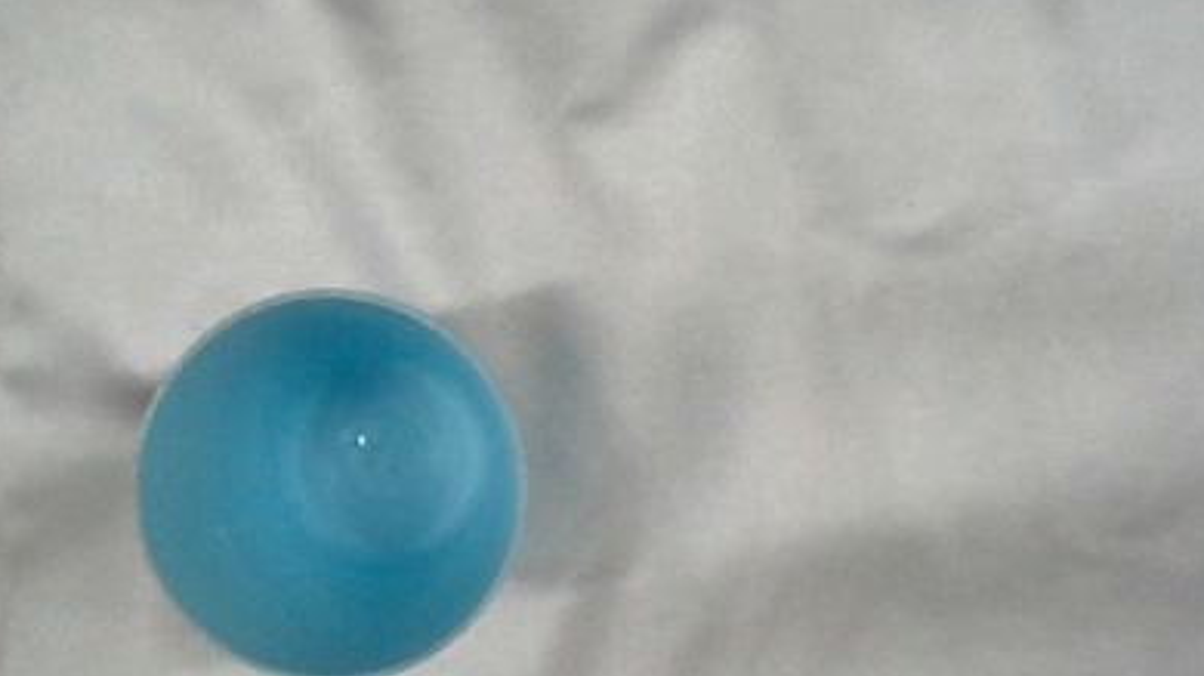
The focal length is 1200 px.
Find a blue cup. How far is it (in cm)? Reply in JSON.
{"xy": [325, 452], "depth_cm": 31.1}
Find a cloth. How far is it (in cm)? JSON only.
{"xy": [964, 143], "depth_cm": 31.2}
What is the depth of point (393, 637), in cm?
25.5
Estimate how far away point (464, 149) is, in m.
0.308
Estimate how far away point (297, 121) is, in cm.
30.6
